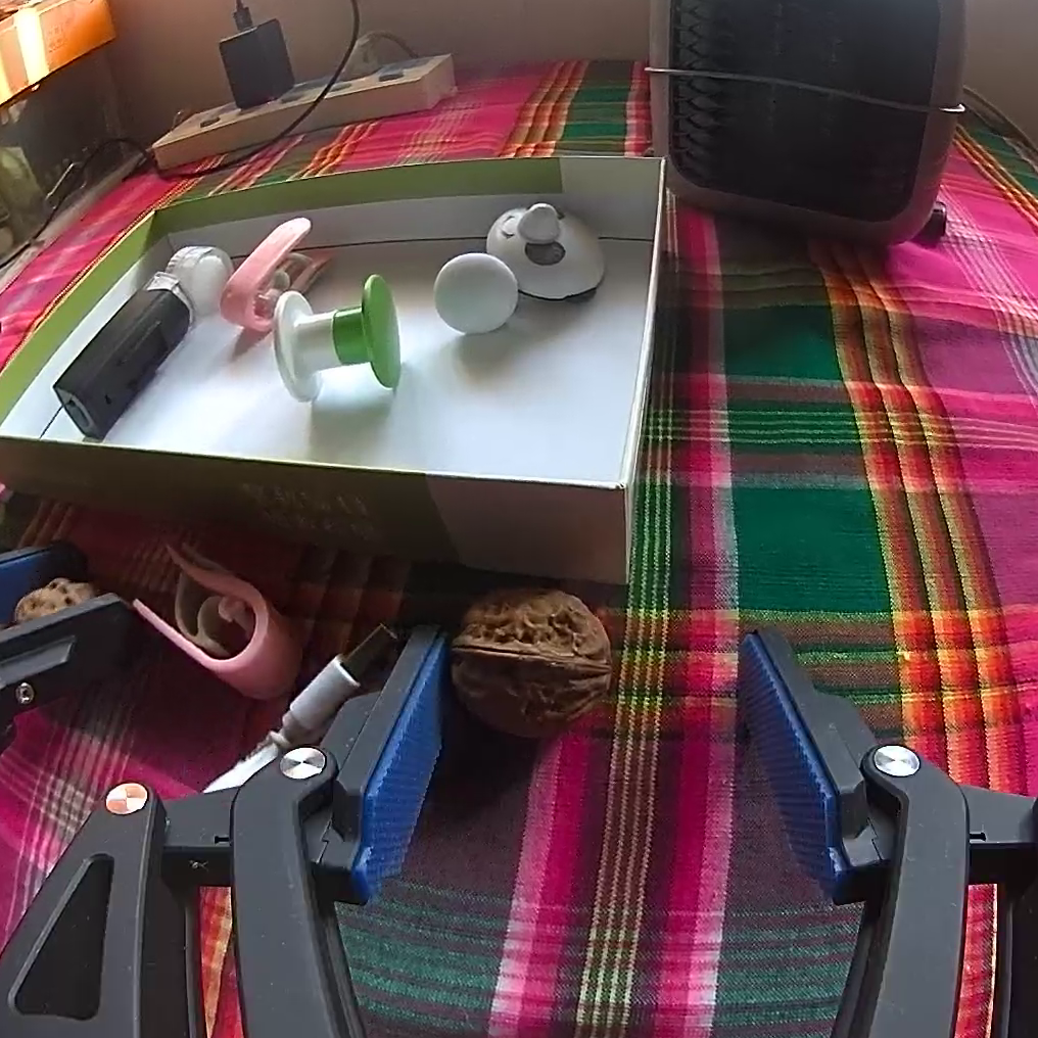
Question: Imagine showing someone this image flipped left-to-right; which object would they see farther left, the walnut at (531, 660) or the boxy grilled heater?
Answer: The boxy grilled heater

Question: The arm nudges the boxy grilled heater directly toward the walnut. In which image direction does the boxy grilled heater move, left or right?
Answer: Left

Question: Reading the photo left to right like a line of English text, do you come to the woven pink-and-green plaid cloth at (974, 466) after or before the photo's centre?
Answer: After

